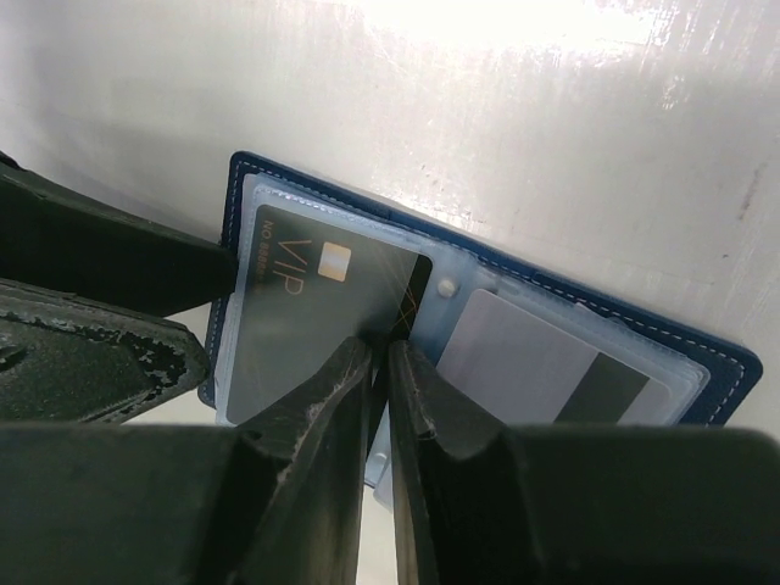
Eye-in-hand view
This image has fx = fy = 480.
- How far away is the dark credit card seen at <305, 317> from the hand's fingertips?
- 2.6 centimeters
